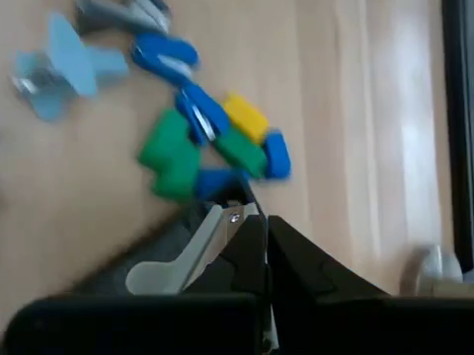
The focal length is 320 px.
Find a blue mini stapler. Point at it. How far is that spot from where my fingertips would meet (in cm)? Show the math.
Where the fingertips would meet: at (268, 232), depth: about 10.9 cm
Blue mini stapler: at (164, 54), depth: about 19.4 cm
Forward = object depth - fingertip depth = 19.4 - 10.9 = 8.5 cm
Right of the fingertips: about -5.5 cm
Down from the fingertips: about -9.3 cm
Straight-line distance = sqrt(forward^2 + right^2 + down^2) = sqrt(8.5^2 + (-5.5)^2 + (-9.3)^2) = 13.7 cm
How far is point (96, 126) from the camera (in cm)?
18.7
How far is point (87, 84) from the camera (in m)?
0.154
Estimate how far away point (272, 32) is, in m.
0.256
